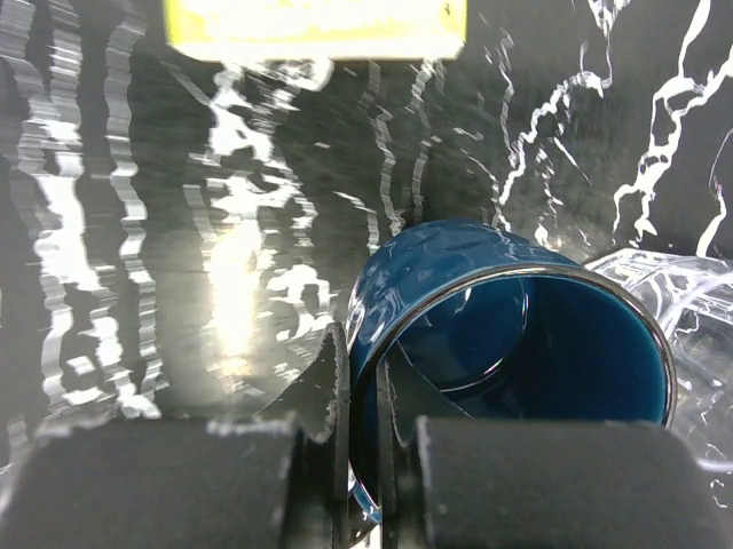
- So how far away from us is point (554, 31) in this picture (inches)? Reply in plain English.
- Along the camera's viewing axis, point (554, 31) is 8.7 inches out.
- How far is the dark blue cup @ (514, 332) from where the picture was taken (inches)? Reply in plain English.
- The z-distance from the camera to the dark blue cup @ (514, 332) is 7.2 inches.
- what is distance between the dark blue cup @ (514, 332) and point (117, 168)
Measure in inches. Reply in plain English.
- In the real scene, the dark blue cup @ (514, 332) and point (117, 168) are separated by 8.5 inches, point to point.
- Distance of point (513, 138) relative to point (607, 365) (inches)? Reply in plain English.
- Between point (607, 365) and point (513, 138), the distance is 5.4 inches.
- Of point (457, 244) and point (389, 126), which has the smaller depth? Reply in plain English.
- Between point (457, 244) and point (389, 126), the one closer to the camera is point (457, 244).
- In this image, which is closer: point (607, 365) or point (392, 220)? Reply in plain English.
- Measured from the camera, the closer of point (607, 365) and point (392, 220) is point (607, 365).
